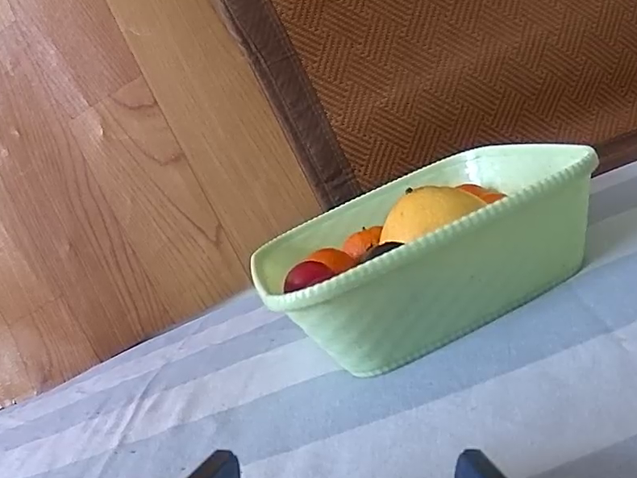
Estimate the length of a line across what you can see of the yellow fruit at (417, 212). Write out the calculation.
True size ≈ 4.4 cm
Opposite edges: (382, 229), (464, 191)
Size in pixels = √((464 - 382)² + (229 - 191)²) = 90 px
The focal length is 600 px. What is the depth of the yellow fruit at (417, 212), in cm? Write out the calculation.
Distance = focal length · true size / size in pixels = 600 · 4.4 / 90 = 29.3 cm
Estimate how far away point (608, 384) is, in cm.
19.3
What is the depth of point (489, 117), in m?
0.486
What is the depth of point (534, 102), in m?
0.481
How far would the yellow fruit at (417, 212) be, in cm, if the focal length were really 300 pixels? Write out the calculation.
Distance = focal length · true size / size in pixels = 300 · 4.4 / 90 = 14.7 cm
